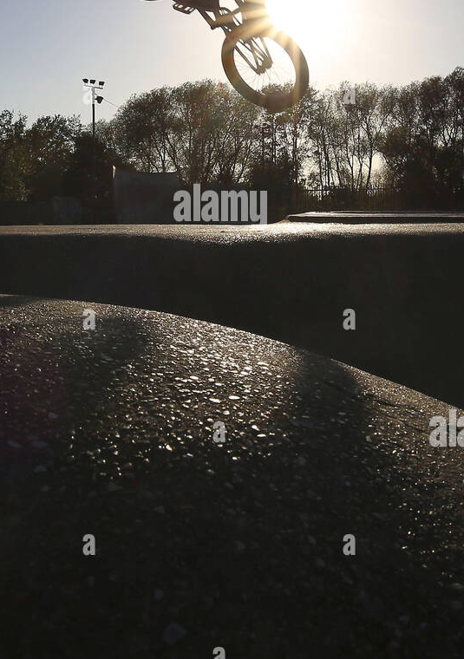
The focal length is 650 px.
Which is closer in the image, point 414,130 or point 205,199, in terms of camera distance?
point 205,199

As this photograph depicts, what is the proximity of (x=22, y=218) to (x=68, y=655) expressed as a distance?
3402 cm

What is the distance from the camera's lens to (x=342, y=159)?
162ft

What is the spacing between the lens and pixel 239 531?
5.16 feet

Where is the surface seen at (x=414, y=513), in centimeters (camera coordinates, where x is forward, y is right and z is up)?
(175, 47, -46)

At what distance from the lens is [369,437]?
2.10 meters

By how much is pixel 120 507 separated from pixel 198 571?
24 cm

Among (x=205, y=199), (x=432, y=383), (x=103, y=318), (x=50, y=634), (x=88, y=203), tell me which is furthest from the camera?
(x=88, y=203)

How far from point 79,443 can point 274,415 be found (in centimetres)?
64

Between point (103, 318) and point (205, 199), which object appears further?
point (205, 199)

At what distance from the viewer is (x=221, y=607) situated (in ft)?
4.64

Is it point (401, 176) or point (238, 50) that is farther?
point (401, 176)

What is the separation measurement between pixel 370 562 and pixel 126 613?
22.0 inches

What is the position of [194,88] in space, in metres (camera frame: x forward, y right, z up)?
(51.94, -3.08, 19.96)

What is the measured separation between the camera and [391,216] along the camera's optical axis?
11.3 metres

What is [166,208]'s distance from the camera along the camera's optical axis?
31444 millimetres

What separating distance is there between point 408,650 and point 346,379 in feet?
4.21

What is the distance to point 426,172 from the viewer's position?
42.2 metres

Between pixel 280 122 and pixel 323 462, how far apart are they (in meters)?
40.5

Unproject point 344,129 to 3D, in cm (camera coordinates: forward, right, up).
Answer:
(4773, 850, 1508)

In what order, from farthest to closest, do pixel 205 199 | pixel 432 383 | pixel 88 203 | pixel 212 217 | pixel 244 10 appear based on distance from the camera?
pixel 88 203, pixel 205 199, pixel 212 217, pixel 244 10, pixel 432 383

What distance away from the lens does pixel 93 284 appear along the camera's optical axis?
4833 mm

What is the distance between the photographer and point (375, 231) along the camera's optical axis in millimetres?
5822
